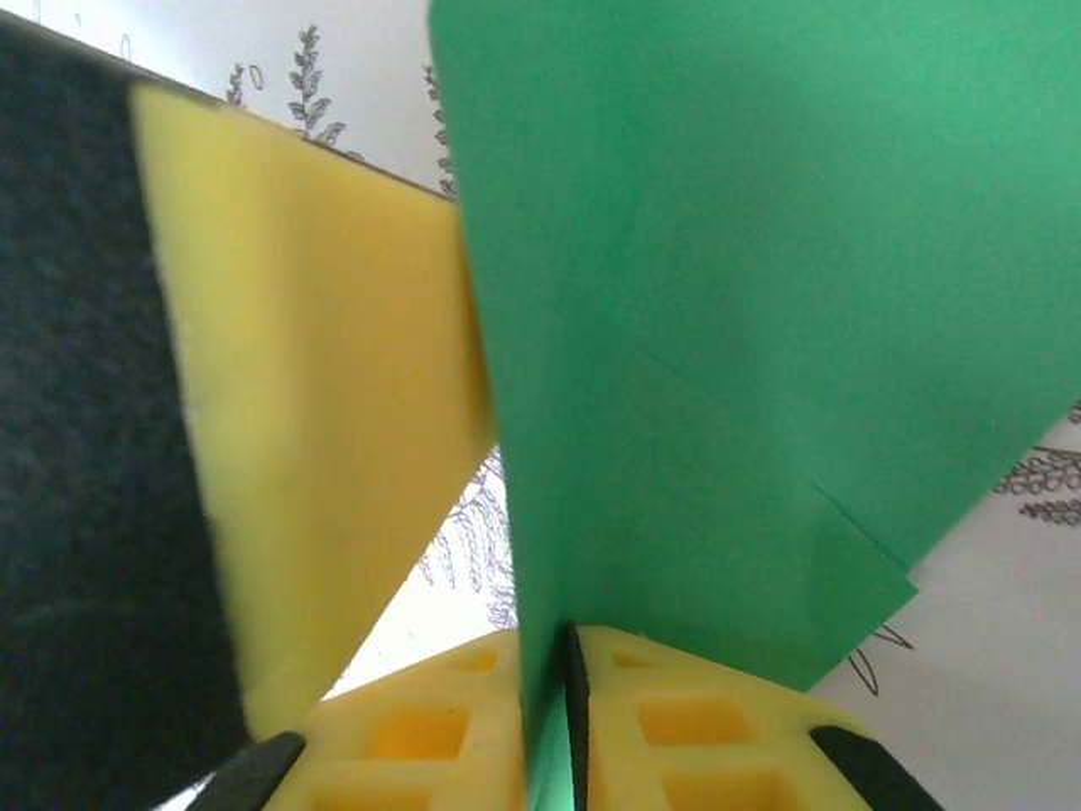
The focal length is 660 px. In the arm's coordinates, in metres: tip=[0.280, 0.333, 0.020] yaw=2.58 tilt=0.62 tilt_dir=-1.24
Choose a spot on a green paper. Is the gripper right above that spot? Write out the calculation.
Green paper: pixel (774, 235)
Where the gripper would land: (553, 656)
Error right in the picture ≈ 0.030 m
Error up in the picture ≈ 0.056 m
Picture right, in the arm's axes = (cos(yaw), sin(yaw)) = (cos(2.58), sin(2.58)) = (-0.846, 0.533)
Picture up, in the arm's axes = (-sin(yaw), cos(yaw)) = (-0.533, -0.846)
Move = error right × picture right + error up × picture up = 0.030 × (-0.846, 0.533) + 0.056 × (-0.533, -0.846) = (-0.055, -0.031) m
New position = tip + move = (0.280, 0.333) + (-0.055, -0.031) = (0.225, 0.302) m
Length of the move = √((-0.055)² + (-0.031)²) = 0.063 m
Lined up (within 0.02 m)? 0.063 ≥ 0.02, so no
